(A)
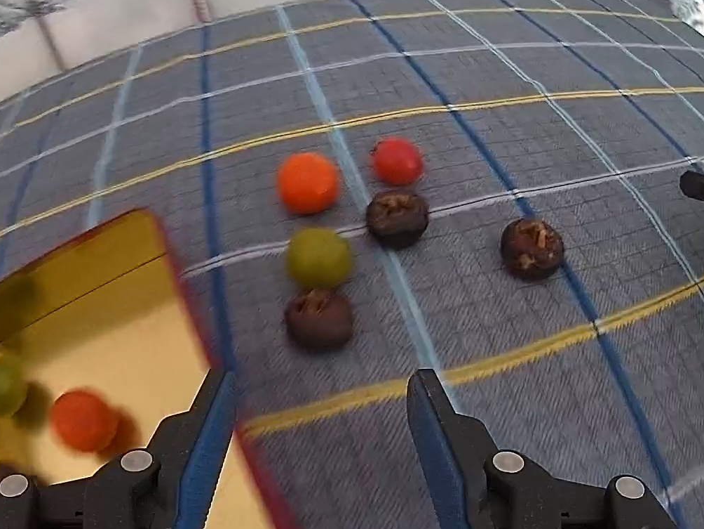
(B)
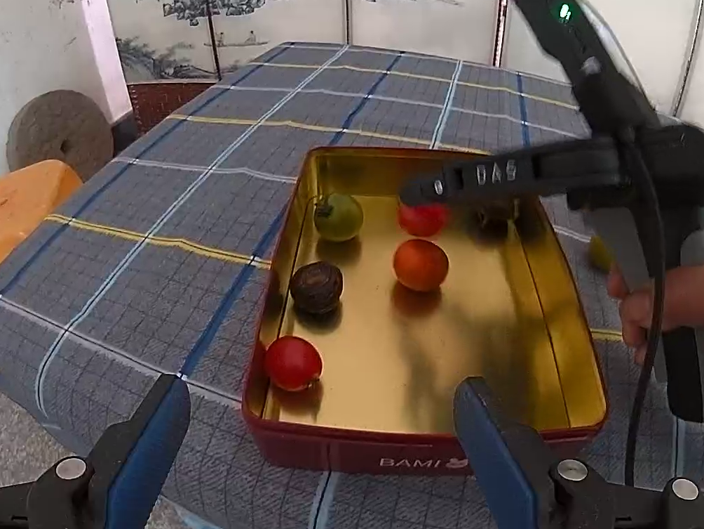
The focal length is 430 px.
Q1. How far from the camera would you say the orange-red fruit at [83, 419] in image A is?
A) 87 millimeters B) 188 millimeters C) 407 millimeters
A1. B)

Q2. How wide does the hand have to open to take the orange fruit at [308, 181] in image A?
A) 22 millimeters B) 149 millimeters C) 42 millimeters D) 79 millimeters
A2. C)

